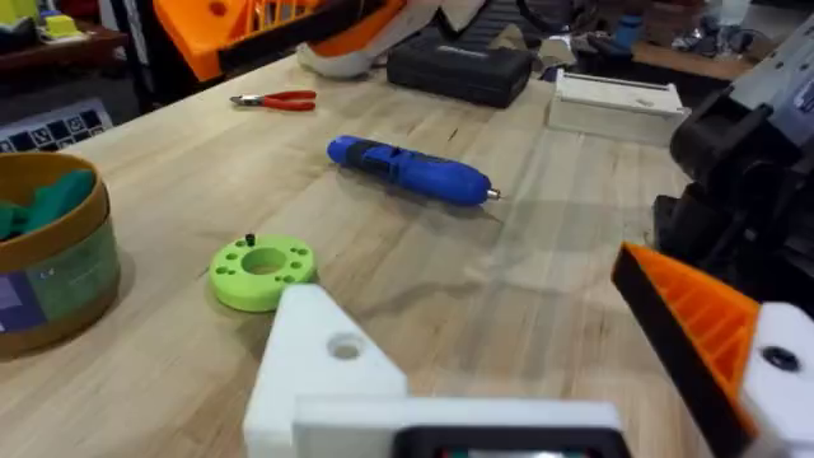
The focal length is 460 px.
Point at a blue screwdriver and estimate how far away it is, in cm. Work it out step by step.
Position in the image: (410, 171)
Edge pixels: (327, 147), (499, 195)
Span in the image = √((499 − 327)² + (195 − 147)²) = 179 px
Physical span ≈ 21.7 cm
Distance = focal length × physical span / span in the image = 460 × 21.7 / 179 = 55.8 cm
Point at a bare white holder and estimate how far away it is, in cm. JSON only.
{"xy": [333, 369], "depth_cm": 11.9}
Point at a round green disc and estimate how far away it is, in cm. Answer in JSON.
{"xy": [262, 270], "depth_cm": 41.6}
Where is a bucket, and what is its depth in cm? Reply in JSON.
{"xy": [52, 260], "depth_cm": 30.4}
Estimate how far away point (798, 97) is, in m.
0.344
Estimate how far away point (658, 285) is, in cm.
17.0
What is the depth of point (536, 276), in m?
0.437
